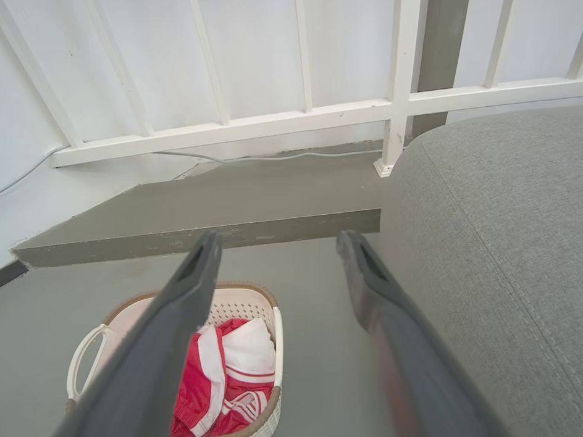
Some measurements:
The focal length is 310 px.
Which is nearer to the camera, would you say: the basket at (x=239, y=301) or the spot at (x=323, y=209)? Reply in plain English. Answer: I'd say the basket at (x=239, y=301).
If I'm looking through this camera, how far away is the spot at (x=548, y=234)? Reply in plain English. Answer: 0.250 m, roughly.
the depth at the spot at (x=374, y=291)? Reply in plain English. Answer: The spot at (x=374, y=291) sits about 0.082 m away.
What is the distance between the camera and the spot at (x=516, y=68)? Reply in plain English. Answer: Depth: 0.723 m.
